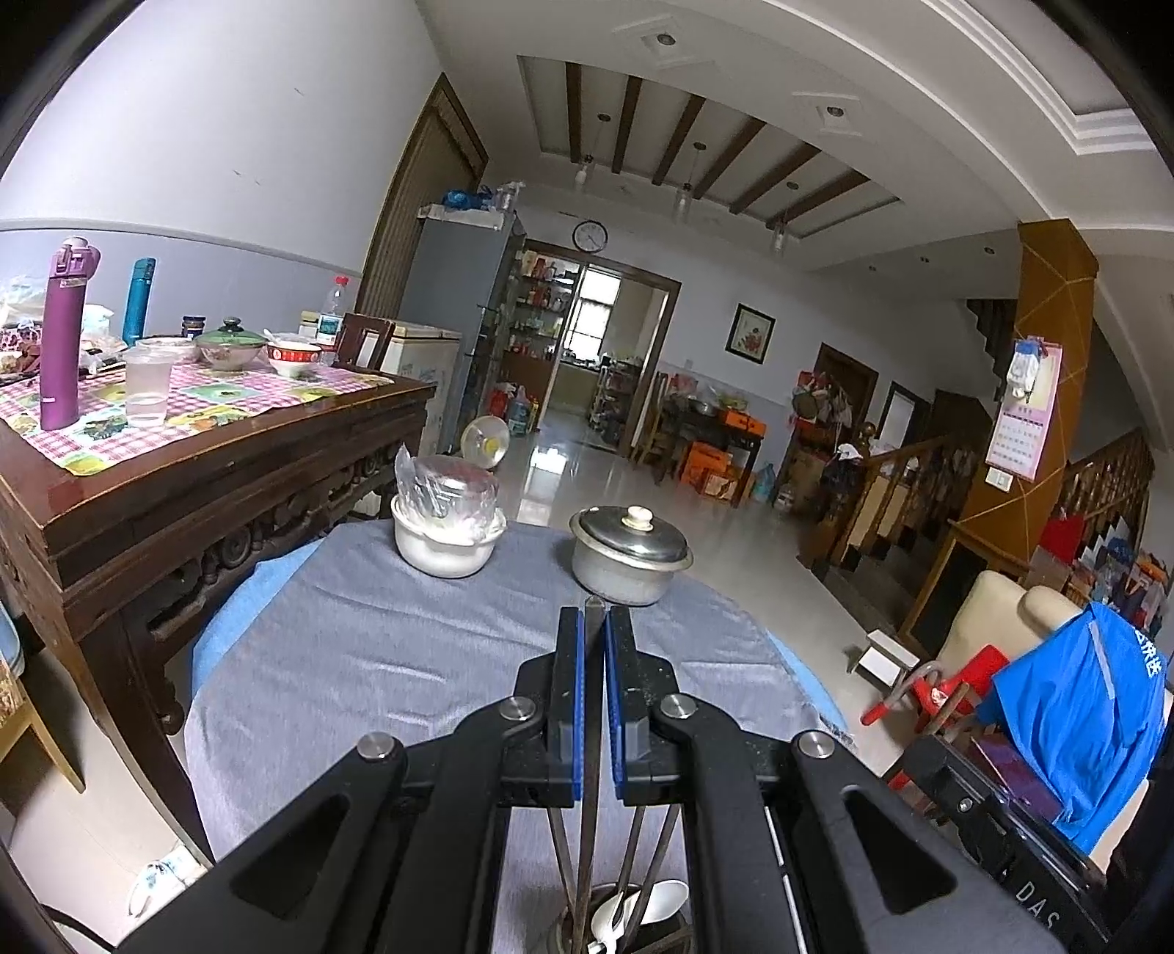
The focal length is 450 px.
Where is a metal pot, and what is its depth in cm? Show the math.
Location: (625, 558)
Opposite edges: (572, 555), (692, 555)
Size in pixels = 692 - 572 = 120 px
Physical size ~ 20.4 cm
Depth = focal length * physical size / size in pixels = 450 * 20.4 / 120 = 76.5 cm
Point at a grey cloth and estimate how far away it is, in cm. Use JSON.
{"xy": [365, 643], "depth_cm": 46.4}
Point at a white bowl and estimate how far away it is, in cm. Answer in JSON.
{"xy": [450, 561], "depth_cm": 63.7}
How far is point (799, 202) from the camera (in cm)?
281.8
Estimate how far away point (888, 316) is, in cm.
433.8
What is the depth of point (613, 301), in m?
4.705
